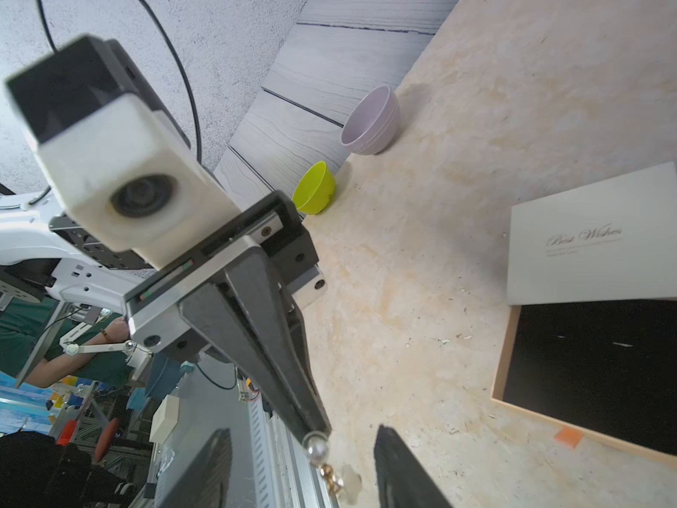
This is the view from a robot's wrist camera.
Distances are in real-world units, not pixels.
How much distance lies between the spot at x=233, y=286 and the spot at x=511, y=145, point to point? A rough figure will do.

36 centimetres

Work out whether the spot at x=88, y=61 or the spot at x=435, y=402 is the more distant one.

the spot at x=435, y=402

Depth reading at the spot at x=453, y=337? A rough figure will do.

30 centimetres

